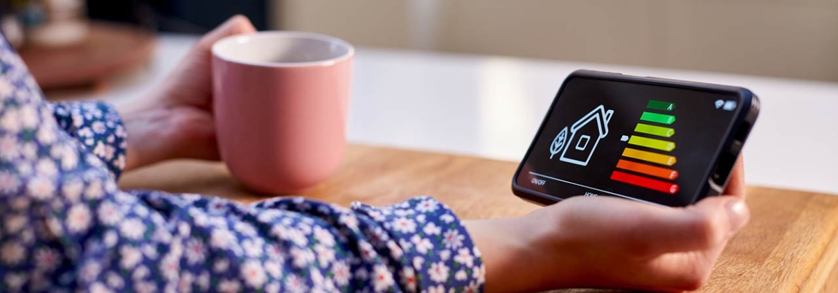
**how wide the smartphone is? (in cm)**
6.9

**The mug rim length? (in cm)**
9.0

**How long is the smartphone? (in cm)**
12.7

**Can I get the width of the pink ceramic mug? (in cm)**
8.2

